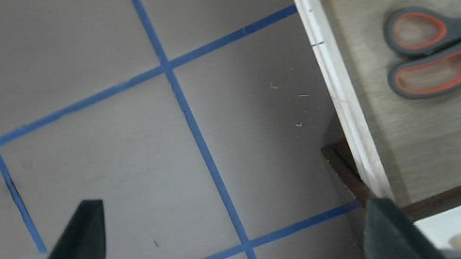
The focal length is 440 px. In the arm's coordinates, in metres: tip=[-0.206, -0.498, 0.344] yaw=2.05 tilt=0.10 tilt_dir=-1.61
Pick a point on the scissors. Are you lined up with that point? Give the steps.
Scissors: at (448, 45)
Where the gripper would land: (236, 117)
Offset right in the picture ≈ 0.177 m
Offset up in the picture ≈ 0.077 m
Picture right, in the arm's axes = (cos(yaw), sin(yaw)) = (cos(2.05), sin(2.05)) = (-0.461, 0.887)
Picture up, in the arm's axes = (-sin(yaw), cos(yaw)) = (-0.887, -0.461)
Move = offset right × picture right + offset up × picture up = 0.177 × (-0.461, 0.887) + 0.077 × (-0.887, -0.461) = (-0.150, 0.122) m
New position = tip + move = (-0.206, -0.498) + (-0.150, 0.122) = (-0.356, -0.376) m
Distance to move = √((-0.150)² + 0.122²) = 0.193 m
Lined up (within 0.02 m)? 0.193 ≥ 0.02, so no
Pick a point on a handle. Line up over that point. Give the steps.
Handle: at (417, 31)
Where the gripper would land: (236, 117)
Offset right in the picture ≈ 0.150 m
Offset up in the picture ≈ 0.089 m
Picture right, in the arm's axes = (cos(yaw), sin(yaw)) = (cos(2.05), sin(2.05)) = (-0.461, 0.887)
Picture up, in the arm's axes = (-sin(yaw), cos(yaw)) = (-0.887, -0.461)
Move = offset right × picture right + offset up × picture up = 0.150 × (-0.461, 0.887) + 0.089 × (-0.887, -0.461) = (-0.148, 0.092) m
New position = tip + move = (-0.206, -0.498) + (-0.148, 0.092) = (-0.354, -0.406) m
Distance to move = √((-0.148)² + 0.092²) = 0.174 m
Lined up before the move (within 0.02 m)? 0.174 ≥ 0.02, so no
